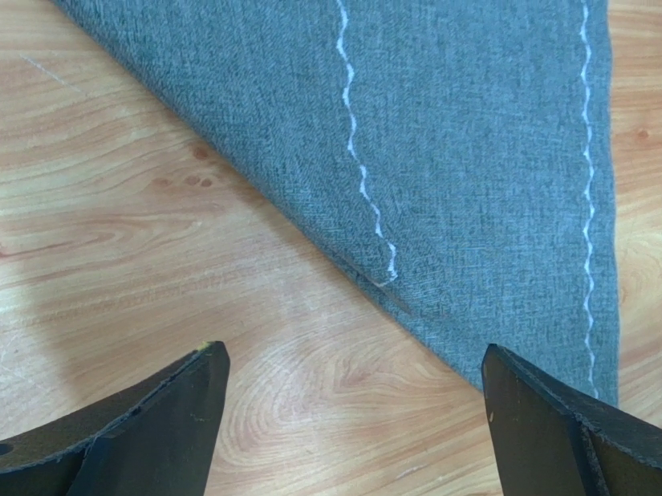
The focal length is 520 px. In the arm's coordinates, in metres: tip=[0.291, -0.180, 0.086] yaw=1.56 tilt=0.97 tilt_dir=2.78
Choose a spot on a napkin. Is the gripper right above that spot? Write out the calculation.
Napkin: at (464, 157)
Going straight down, the gripper lands at: (271, 340)
Offset right in the image: about 0.097 m
Offset up in the image: about 0.088 m
Image right, in the arm's axes = (cos(yaw), sin(yaw)) = (cos(1.56), sin(1.56)) = (0.011, 1.000)
Image up, in the arm's axes = (-sin(yaw), cos(yaw)) = (-1.000, 0.011)
Move = offset right * image right + offset up * image up = 0.097 * (0.011, 1.000) + 0.088 * (-1.000, 0.011) = (-0.087, 0.098) m
Goal = tip + move = (0.291, -0.180) + (-0.087, 0.098) = (0.204, -0.082) m
Length of the move = sqrt((-0.087)^2 + 0.098^2) = 0.131 m
Lined up (within 0.02 m)? 0.131 >= 0.02, so no
